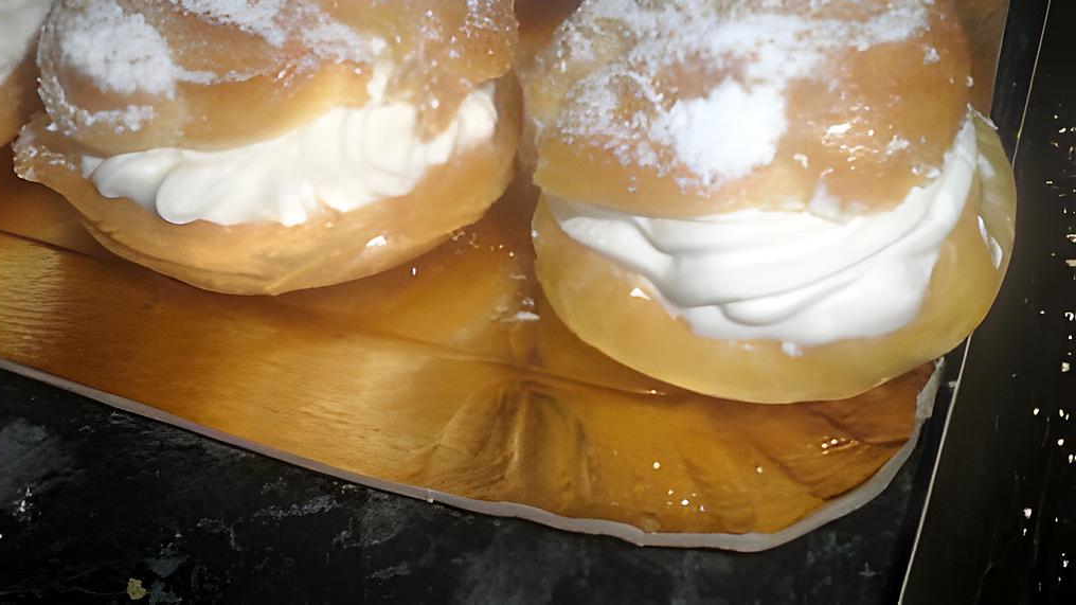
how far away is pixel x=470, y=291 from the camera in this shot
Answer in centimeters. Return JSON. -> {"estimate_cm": 30.7}
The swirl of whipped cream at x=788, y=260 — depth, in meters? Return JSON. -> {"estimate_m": 0.268}
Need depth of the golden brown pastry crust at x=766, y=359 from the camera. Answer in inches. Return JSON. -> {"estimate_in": 10.8}
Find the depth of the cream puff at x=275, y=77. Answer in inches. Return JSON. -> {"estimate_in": 11.3}
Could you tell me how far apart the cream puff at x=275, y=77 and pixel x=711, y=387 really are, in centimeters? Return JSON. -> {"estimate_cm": 8.5}
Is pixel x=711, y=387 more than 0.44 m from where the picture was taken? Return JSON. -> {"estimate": false}
